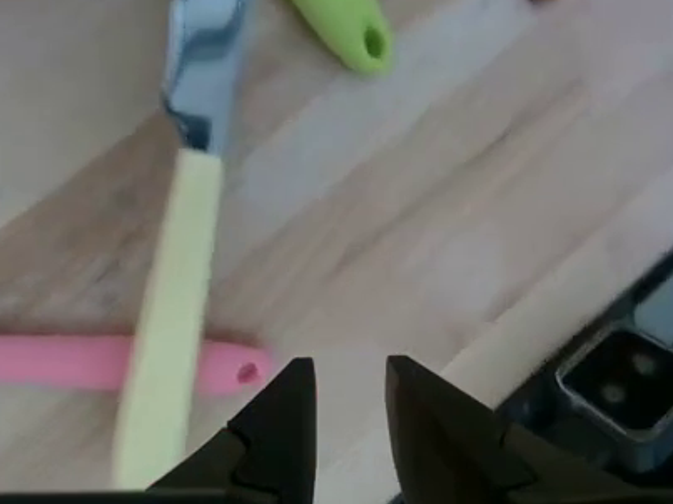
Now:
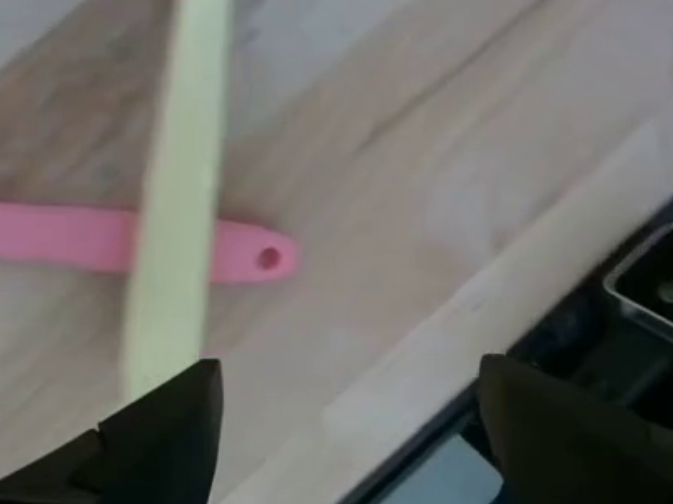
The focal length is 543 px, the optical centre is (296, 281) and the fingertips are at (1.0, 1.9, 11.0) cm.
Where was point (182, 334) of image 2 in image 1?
[168, 437]
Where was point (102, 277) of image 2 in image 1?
[96, 393]
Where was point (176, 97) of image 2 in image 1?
[171, 243]
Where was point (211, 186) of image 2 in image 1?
[199, 311]
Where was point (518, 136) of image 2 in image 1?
[480, 250]
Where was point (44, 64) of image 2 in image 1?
[53, 213]
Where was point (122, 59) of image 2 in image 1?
[124, 205]
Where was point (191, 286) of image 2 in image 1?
[179, 394]
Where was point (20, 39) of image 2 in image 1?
[31, 194]
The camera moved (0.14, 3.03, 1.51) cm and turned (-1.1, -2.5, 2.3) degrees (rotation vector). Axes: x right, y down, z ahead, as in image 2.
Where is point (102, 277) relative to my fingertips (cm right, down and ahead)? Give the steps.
Same point in image 1: (96, 393)
Lens distortion: small
Without the rotation = (96, 393) rotated by (1.1, 2.5, -2.3) degrees = (128, 388)
Disparity in y = 388 − 277 = 111 px
Pixels from centre = 388 − 281 = 107 px
Depth = (focal length × move down − pixels from centre × move ahead) / disparity = (543 × 3.03 − 107 × 1.51) / 111 = (1645.29 − 161.57) / 111 = 1483.72 / 111 = 13.4 cm
Right of the camera = (x − centre x) × depth / focal length = (102 − 296) × 13.4 / 543 = -4.8 cm
Down from the camera = (y − centre y) × depth / focal length = (277 − 281) × 13.4 / 543 = -0.1 cm
From the fingertips = (right, down, depth) − fingertips = (-4.8, -0.1, 13.4) − (1.0, 1.9, 11.0) = (-5.8, -2.0, 2.4) cm
If I closed now, would that point be between the fingertips? no
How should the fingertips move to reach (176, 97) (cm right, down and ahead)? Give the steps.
Same point in image 1: (171, 243)
Lens distortion: small
Without the rotation = (171, 243) rotated by (1.1, 2.5, -2.3) degrees = (194, 237)
Disparity in y = 237 − 97 = 140 px
Pixels from centre = 237 − 281 = -44 px
Depth = (focal length × move down − pixels from centre × move ahead) / disparity = (543 × 3.03 − (-44) × 1.51) / 140 = (1645.29 − (-66.44)) / 140 = 1711.73 / 140 = 12.2 cm
Right of the camera = (x − centre x) × depth / focal length = (176 − 296) × 12.2 / 543 = -2.7 cm
Down from the camera = (y − centre y) × depth / focal length = (97 − 281) × 12.2 / 543 = -4.1 cm
From the fingertips = (right, down, depth) − fingertips = (-2.7, -4.1, 12.2) − (1.0, 1.9, 11.0) = (-3.7, -6.0, 1.2) cm
If I closed now, would that point be between the fingertips? no
